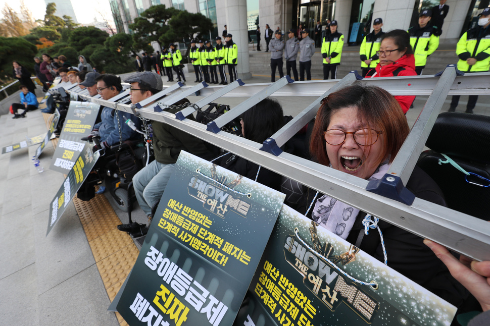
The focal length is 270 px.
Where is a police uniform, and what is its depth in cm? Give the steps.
Position in the image: (476, 52)
Edge pixels: (466, 111), (485, 8)
Apparent span = √((485 − 466)² + (111 − 8)²) = 105 px
Real span ≈ 142.1 cm
Depth = focal length × real span ÷ apparent span = 270 × 142.1 ÷ 105 = 365.4 cm
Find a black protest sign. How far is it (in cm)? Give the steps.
Position in the image: (71, 184)
Edge pixels: (46, 234), (91, 149)
Apparent span = √((91 − 46)² + (234 − 149)²) = 96 px
Real span ≈ 93.7 cm
Depth = focal length × real span ÷ apparent span = 270 × 93.7 ÷ 96 = 263.5 cm
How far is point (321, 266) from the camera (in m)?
1.093
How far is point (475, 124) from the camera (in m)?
1.377
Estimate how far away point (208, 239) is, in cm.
138.8
